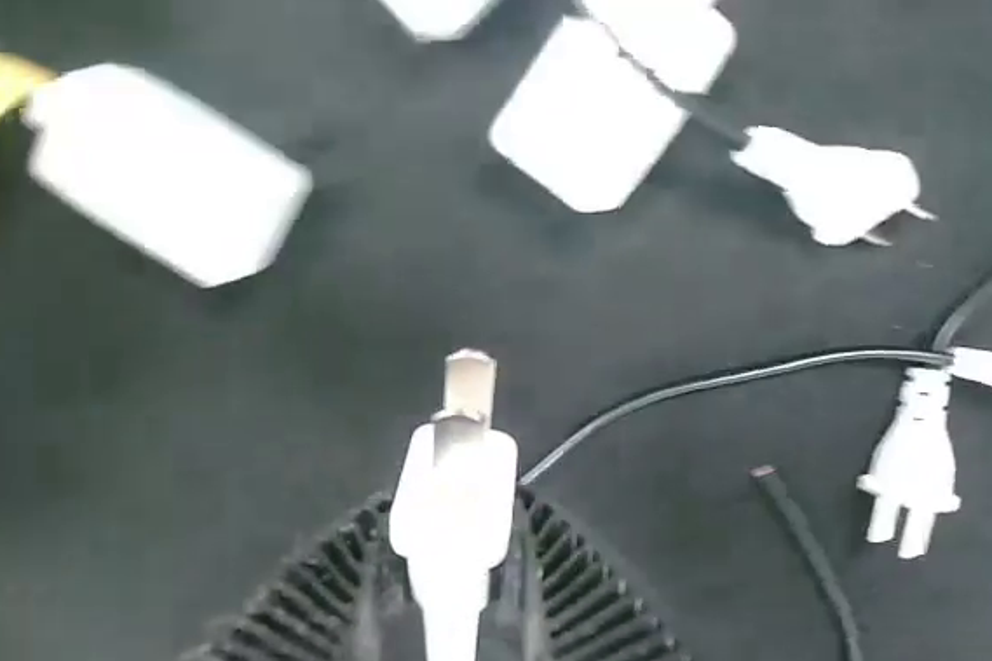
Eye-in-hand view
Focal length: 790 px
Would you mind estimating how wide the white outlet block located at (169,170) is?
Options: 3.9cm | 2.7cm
3.9cm
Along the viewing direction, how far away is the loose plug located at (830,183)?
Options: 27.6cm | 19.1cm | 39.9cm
19.1cm
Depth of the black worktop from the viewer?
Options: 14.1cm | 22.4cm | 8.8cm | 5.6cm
22.4cm
